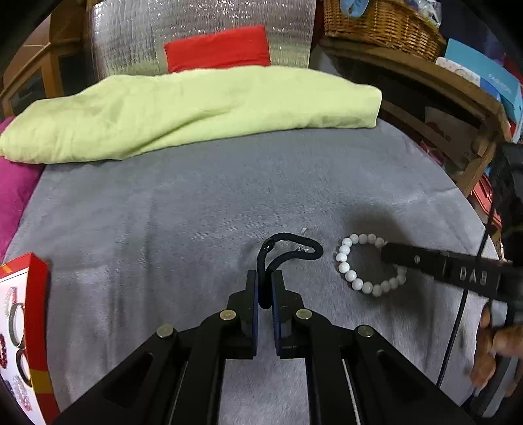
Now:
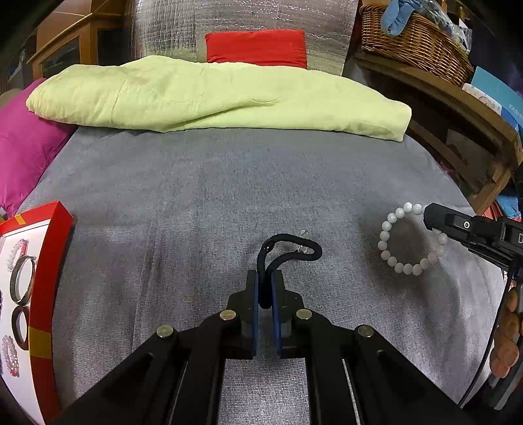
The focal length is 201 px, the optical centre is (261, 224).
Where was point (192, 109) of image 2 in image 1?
[144, 132]
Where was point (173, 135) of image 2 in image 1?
[130, 161]
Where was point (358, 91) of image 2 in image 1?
[320, 81]
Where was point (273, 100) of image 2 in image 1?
[227, 107]
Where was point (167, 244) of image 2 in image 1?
[125, 284]
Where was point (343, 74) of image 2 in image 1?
[309, 64]
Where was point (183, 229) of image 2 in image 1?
[136, 268]
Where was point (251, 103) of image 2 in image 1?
[203, 114]
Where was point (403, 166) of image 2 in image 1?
[376, 156]
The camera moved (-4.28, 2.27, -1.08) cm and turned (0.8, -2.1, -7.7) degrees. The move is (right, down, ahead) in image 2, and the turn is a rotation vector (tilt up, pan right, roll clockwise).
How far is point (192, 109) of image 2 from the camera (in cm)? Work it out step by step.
Match in image 1: (144, 132)
Lens distortion: too large to triangulate
Depth by eye ≈ 27.7 cm
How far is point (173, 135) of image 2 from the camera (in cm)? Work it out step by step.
Match in image 1: (130, 161)
Lens distortion: too large to triangulate
Depth by eye ≈ 28.6 cm
